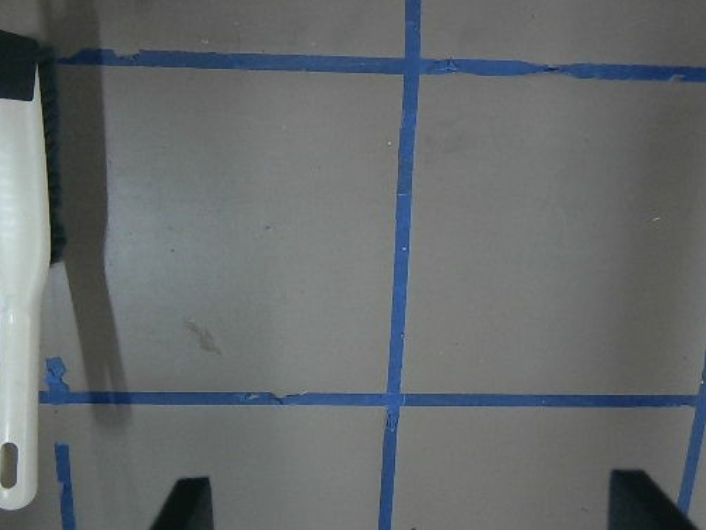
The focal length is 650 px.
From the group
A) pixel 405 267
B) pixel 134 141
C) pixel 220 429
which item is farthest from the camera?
pixel 220 429

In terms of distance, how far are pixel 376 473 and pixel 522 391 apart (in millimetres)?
128

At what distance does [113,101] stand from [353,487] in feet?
1.08

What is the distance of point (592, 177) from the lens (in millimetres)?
448

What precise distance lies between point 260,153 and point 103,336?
17.4 centimetres

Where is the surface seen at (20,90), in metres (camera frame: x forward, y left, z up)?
(0.359, 0.183, 0.096)

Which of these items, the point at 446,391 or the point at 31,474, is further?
the point at 446,391

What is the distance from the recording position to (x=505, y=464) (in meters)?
0.51

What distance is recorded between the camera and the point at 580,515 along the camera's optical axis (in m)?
0.52

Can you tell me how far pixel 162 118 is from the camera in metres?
0.43

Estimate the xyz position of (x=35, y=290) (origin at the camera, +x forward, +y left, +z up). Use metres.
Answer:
(0.398, 0.192, -0.015)

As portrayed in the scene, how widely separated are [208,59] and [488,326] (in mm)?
267

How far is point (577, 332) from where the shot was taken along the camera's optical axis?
18.89 inches

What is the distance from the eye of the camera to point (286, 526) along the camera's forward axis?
517 mm

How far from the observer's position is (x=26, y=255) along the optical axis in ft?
1.28

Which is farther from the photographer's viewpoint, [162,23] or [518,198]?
[518,198]

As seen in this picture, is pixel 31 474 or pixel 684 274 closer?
pixel 31 474

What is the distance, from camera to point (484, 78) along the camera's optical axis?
427mm

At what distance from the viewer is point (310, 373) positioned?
481mm

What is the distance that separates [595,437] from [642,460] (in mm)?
44

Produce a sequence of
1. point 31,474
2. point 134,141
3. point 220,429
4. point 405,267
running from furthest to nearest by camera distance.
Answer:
point 220,429, point 405,267, point 134,141, point 31,474

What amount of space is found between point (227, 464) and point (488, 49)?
1.158 feet

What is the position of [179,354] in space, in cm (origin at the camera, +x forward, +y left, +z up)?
(47.3, 12.5, -6.5)
